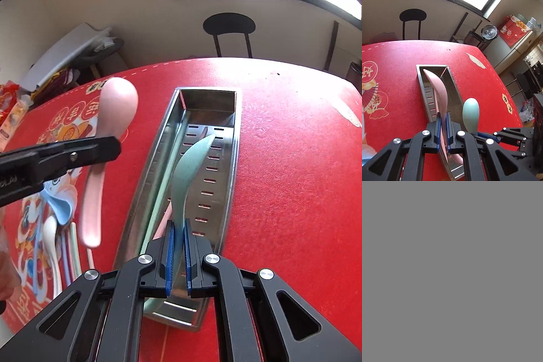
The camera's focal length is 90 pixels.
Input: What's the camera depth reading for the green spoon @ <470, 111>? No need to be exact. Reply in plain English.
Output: That's 16 centimeters.
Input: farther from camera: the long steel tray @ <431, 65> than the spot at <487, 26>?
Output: no
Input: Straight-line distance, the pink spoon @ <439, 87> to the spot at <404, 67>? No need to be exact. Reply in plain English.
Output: I'd say 19 centimeters.
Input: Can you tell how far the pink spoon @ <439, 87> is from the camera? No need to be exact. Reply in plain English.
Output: Looks like 12 centimeters.
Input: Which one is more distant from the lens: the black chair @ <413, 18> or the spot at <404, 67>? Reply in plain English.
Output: That's the black chair @ <413, 18>.
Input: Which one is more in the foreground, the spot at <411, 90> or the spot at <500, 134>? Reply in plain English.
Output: Closer: the spot at <500, 134>
